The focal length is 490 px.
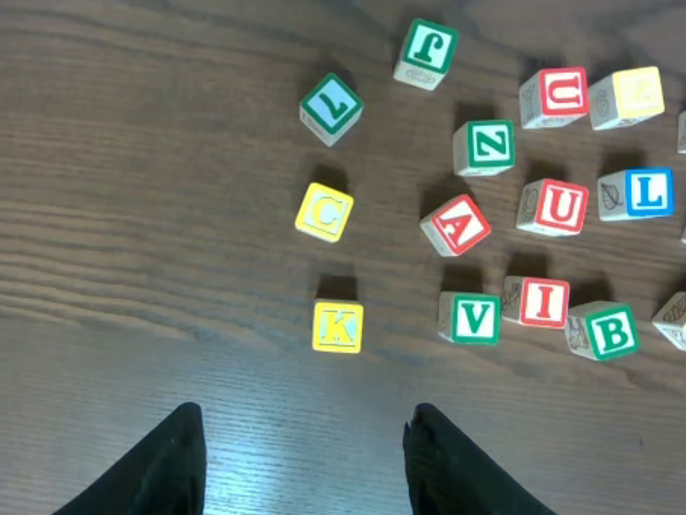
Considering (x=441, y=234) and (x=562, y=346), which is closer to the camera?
(x=441, y=234)

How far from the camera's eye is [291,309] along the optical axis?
33.5cm

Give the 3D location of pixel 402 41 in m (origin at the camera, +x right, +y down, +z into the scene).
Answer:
(0.040, -0.150, 0.345)

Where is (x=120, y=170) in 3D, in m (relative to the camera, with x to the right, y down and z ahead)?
(-0.154, -0.060, 0.327)

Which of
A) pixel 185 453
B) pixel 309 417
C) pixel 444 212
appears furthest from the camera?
pixel 309 417

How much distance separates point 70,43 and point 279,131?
15.9 centimetres

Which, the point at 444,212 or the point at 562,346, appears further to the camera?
the point at 562,346

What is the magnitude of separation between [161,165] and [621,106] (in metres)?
0.30

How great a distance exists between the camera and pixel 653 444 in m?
0.35

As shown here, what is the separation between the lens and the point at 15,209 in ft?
1.05

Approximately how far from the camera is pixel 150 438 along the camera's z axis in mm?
76

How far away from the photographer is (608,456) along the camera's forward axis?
35.2 cm

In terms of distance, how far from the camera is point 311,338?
0.34 meters

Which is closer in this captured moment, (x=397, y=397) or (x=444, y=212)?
(x=444, y=212)

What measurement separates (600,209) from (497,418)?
160 mm

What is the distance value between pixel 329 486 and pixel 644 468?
218 mm

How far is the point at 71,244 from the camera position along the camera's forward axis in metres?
0.32

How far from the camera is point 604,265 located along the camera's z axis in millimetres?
354

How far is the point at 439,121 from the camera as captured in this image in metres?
0.35

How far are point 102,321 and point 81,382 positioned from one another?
0.04 m

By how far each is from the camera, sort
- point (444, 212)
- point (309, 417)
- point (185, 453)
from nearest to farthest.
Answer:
point (185, 453), point (444, 212), point (309, 417)

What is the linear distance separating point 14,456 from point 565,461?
1.244 feet

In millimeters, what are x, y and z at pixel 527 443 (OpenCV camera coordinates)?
(126, 127, 347)
